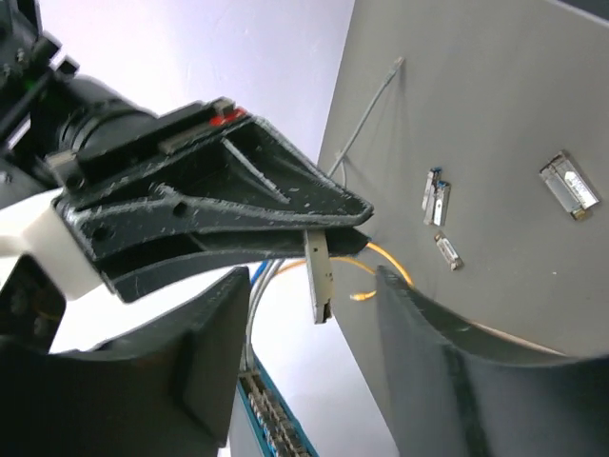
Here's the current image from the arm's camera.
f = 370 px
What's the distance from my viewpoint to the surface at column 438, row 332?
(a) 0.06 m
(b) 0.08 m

(b) 0.08 m

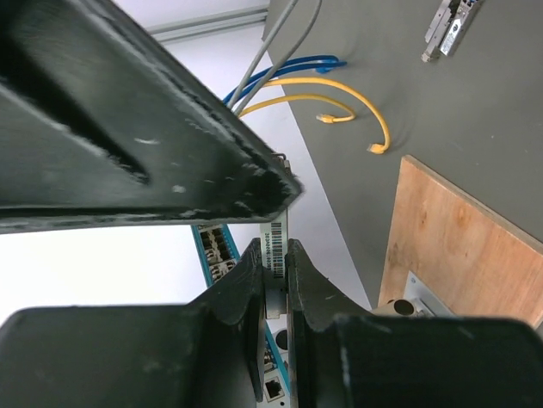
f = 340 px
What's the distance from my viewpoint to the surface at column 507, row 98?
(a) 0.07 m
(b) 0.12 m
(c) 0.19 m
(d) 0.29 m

(d) 0.29 m

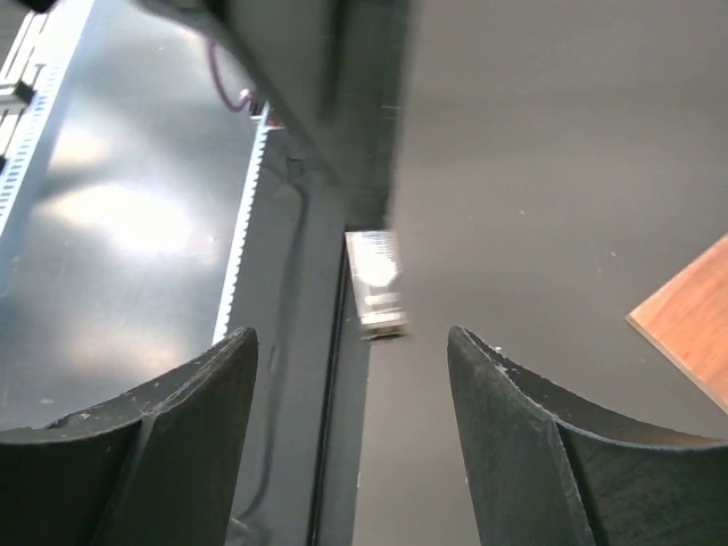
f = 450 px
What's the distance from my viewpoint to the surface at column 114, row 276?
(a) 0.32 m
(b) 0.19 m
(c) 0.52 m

(c) 0.52 m

